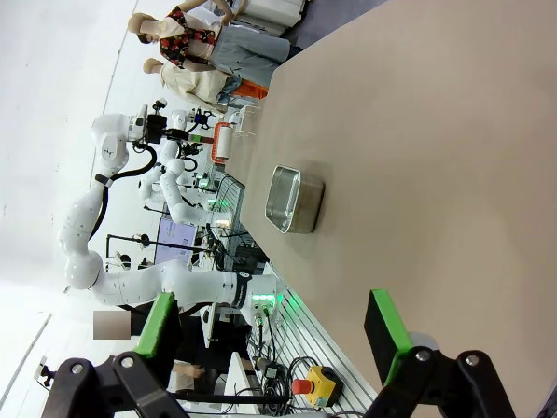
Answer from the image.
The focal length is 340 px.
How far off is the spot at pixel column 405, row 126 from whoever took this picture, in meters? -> 0.443
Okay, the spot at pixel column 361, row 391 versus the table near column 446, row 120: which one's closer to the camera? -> table near column 446, row 120
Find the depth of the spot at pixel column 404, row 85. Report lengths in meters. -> 0.455
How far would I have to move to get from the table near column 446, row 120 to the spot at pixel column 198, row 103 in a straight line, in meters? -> 3.554
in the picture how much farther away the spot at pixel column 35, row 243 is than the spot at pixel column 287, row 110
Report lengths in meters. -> 2.734
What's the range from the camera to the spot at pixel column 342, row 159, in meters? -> 0.600
